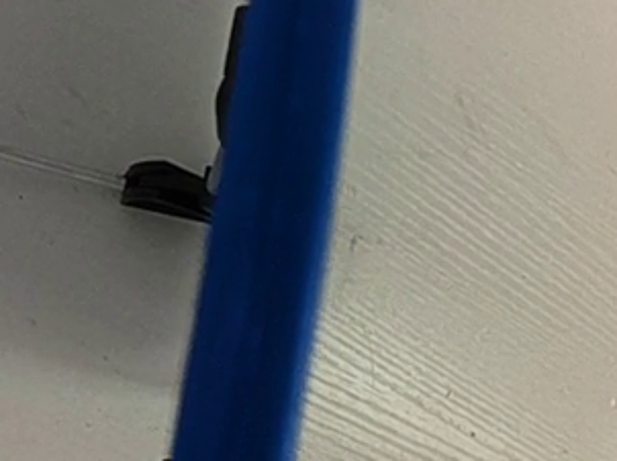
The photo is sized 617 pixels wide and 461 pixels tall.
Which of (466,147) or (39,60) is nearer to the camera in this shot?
(39,60)

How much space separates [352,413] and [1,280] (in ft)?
0.459

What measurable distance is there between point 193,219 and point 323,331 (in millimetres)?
66

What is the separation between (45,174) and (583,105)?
0.250m

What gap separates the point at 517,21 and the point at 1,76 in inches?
9.30

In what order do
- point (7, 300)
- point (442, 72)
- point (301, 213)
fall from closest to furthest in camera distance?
1. point (301, 213)
2. point (7, 300)
3. point (442, 72)

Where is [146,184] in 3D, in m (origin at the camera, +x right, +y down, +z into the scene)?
(-0.057, -0.016, 0.241)

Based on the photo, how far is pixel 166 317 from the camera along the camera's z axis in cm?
24.6

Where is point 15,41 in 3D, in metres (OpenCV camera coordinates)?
(-0.110, -0.070, 0.238)

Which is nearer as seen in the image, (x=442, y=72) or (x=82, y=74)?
(x=82, y=74)

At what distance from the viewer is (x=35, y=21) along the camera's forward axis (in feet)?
0.793

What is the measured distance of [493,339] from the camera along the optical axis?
0.949 feet

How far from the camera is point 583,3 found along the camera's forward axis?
0.335 meters

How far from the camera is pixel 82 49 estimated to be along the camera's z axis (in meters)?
0.247

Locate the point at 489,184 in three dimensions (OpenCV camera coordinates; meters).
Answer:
(0.079, -0.019, 0.298)

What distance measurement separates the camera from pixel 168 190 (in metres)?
0.241

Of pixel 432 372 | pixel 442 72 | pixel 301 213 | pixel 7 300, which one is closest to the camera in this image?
pixel 301 213

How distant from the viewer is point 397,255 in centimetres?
28.0

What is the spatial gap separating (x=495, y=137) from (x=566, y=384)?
0.117m

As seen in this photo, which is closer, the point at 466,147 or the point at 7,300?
the point at 7,300

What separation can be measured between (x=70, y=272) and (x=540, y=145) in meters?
0.213

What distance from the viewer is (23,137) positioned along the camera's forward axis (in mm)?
236

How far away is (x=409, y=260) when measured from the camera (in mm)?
281
